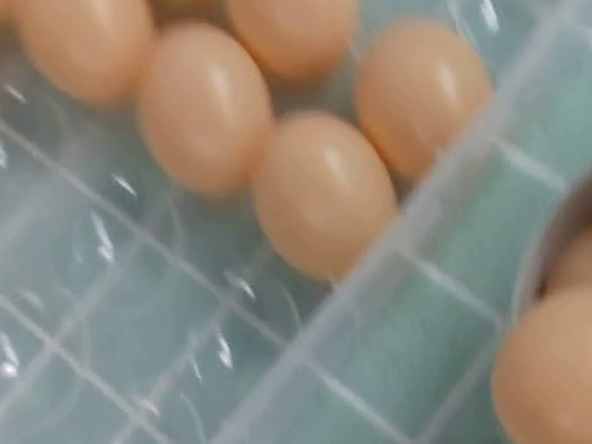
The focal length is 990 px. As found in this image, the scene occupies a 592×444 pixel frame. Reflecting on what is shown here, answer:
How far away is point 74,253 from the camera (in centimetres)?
35.4

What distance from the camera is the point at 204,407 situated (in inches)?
12.81

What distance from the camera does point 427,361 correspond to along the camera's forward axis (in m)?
0.314

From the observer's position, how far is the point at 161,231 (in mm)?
347

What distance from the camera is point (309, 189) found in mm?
291

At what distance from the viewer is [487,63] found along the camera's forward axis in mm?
335

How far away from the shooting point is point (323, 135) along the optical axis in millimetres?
299

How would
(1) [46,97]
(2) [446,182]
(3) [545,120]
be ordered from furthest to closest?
(1) [46,97]
(3) [545,120]
(2) [446,182]

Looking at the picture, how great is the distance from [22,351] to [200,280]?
6.7cm

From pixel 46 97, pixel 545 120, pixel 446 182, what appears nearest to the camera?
pixel 446 182

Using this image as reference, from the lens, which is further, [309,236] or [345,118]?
[345,118]

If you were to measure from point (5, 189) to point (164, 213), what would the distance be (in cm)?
6.4

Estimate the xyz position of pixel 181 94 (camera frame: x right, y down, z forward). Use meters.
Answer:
(-0.035, -0.040, 0.311)

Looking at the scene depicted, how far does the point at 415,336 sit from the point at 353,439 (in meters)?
0.038

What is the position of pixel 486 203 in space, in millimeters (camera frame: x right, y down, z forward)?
(62, -6, 323)

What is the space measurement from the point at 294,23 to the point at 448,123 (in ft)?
0.202

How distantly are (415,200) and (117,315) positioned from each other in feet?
0.398

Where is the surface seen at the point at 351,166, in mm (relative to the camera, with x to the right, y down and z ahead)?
(16, -16, 293)

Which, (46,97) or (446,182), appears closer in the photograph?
(446,182)

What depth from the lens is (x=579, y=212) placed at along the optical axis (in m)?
0.280

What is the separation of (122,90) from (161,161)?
3.9cm

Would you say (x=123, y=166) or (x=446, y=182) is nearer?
(x=446, y=182)

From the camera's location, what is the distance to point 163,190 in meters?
0.351
